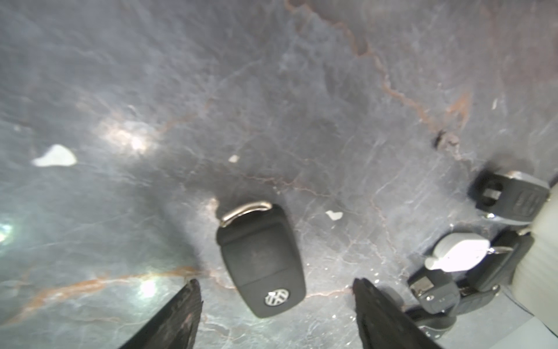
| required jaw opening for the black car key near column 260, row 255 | 0.031 meters. |
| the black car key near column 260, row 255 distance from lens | 0.084 meters. |
